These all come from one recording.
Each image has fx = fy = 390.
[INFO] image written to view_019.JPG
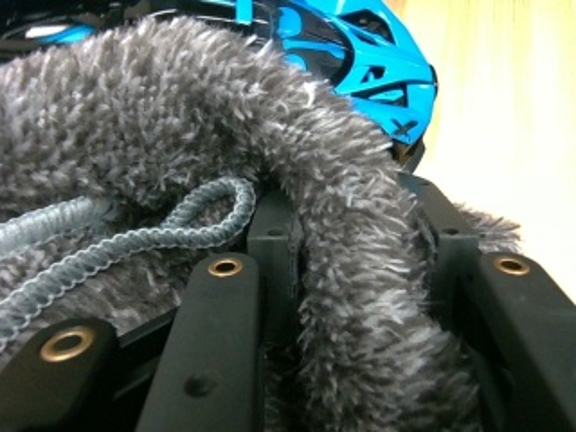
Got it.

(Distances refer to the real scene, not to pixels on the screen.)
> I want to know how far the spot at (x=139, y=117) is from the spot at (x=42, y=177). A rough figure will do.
1 inch
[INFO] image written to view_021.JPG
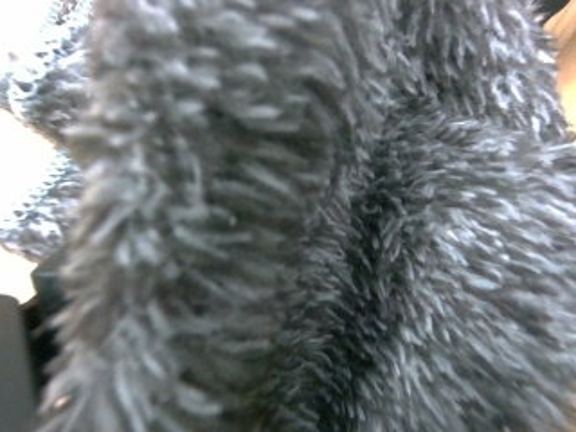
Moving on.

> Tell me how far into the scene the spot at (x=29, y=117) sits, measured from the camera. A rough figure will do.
4 inches
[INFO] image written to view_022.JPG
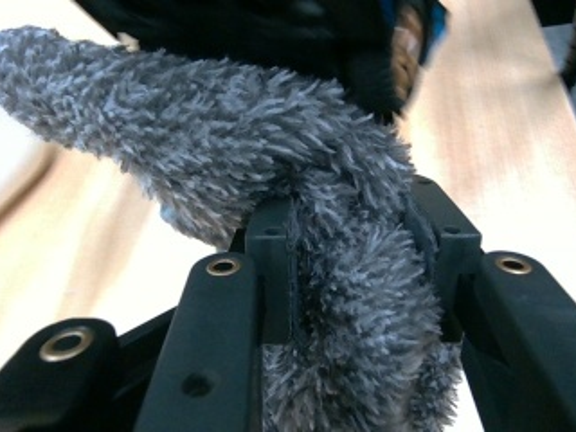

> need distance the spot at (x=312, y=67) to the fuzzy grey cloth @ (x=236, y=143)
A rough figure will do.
1 inch
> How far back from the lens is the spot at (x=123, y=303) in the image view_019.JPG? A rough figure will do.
4 inches
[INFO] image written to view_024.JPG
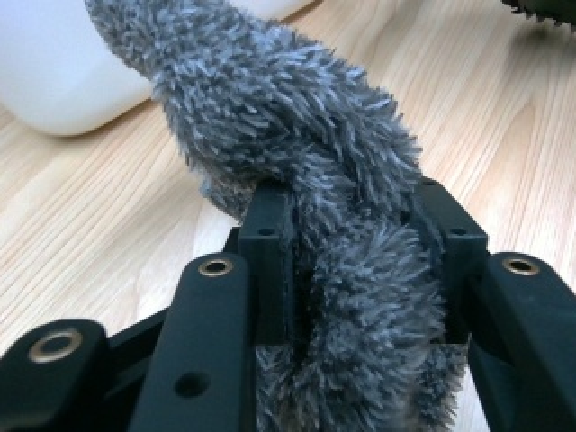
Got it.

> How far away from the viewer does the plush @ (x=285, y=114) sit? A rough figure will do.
4 inches
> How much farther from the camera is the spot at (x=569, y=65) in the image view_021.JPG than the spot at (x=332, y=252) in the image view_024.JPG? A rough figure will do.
1 inch
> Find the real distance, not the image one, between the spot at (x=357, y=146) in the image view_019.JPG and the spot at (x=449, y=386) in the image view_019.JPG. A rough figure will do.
2 inches
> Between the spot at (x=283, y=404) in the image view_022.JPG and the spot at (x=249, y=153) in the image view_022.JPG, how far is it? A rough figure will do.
2 inches
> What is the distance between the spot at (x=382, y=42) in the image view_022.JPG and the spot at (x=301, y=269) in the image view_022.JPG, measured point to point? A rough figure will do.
2 inches
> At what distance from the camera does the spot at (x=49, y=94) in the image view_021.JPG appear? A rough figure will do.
4 inches
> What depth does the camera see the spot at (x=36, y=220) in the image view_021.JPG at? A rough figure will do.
4 inches
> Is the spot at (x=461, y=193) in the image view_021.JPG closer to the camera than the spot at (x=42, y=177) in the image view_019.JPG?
yes
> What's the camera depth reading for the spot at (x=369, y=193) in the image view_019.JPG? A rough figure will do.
3 inches
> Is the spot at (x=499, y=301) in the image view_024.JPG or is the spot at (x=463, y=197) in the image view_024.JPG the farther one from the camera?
the spot at (x=463, y=197) in the image view_024.JPG
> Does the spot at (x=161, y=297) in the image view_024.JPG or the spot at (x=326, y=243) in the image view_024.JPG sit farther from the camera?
the spot at (x=161, y=297) in the image view_024.JPG
